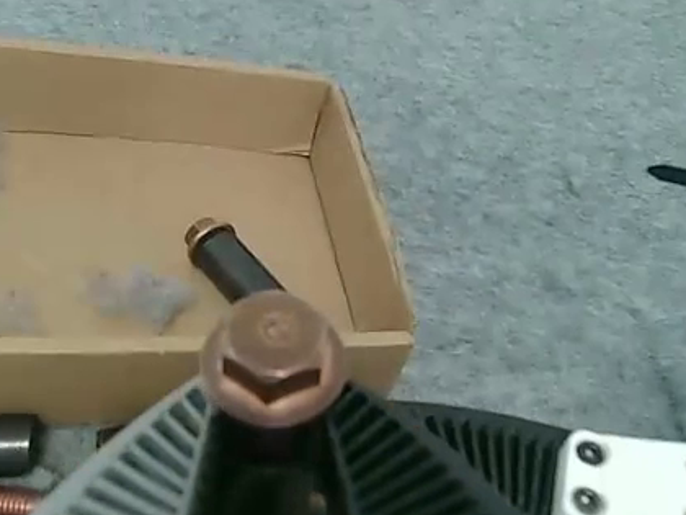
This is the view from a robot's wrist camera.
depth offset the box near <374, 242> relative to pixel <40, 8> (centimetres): -16.1
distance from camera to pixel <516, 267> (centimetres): 36.7
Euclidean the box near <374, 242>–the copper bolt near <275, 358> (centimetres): 17.9
